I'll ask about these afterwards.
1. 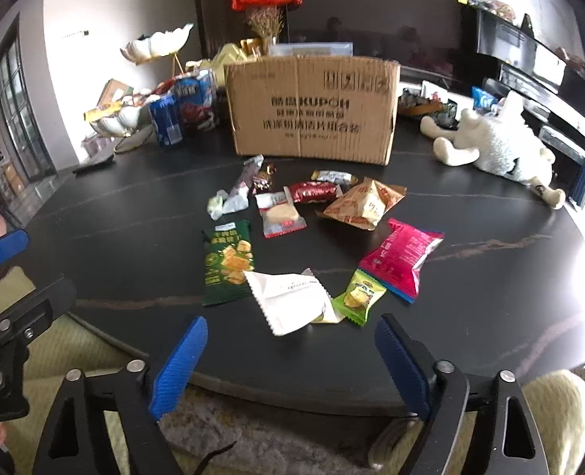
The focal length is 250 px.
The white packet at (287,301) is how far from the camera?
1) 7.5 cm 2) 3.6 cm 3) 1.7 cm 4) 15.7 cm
4
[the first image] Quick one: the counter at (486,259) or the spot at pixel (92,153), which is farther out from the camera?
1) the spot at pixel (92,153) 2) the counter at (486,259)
1
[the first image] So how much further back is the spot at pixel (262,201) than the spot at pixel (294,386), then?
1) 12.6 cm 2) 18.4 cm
1
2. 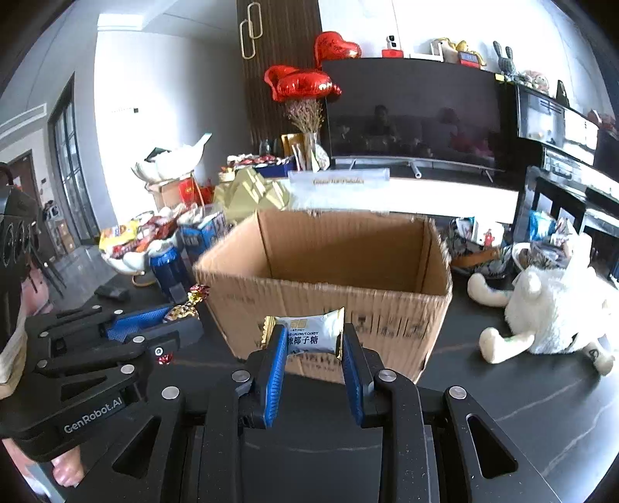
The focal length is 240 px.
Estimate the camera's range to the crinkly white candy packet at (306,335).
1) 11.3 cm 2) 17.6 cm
1
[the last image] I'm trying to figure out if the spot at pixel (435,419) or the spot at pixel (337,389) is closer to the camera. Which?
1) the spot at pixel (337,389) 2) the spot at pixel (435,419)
2
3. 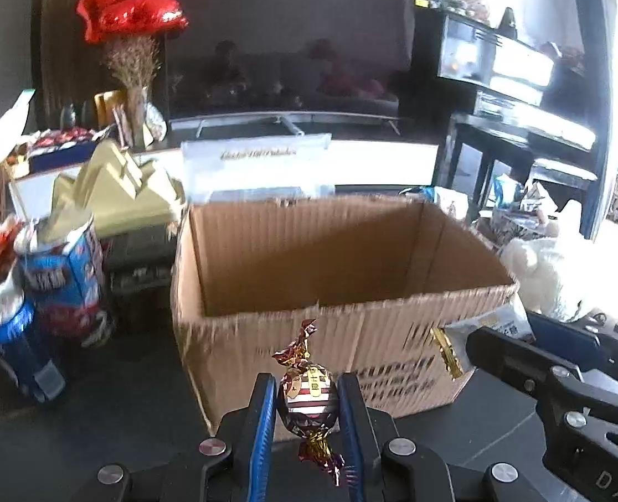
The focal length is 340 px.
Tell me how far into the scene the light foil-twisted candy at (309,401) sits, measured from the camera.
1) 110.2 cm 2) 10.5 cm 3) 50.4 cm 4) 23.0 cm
2
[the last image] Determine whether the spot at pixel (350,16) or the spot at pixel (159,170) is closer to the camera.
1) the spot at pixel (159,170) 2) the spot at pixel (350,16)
1
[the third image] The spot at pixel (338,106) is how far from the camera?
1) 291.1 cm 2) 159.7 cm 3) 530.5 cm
2
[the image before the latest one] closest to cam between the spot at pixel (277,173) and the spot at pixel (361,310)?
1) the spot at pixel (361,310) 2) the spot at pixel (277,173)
1
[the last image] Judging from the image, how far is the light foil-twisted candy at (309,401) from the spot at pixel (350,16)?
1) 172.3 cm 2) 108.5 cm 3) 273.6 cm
1
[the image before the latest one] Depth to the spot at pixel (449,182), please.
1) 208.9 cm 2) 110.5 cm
2
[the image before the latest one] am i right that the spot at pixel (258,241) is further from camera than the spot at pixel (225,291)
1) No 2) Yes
2
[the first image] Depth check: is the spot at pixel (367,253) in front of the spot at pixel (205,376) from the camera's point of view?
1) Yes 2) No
2
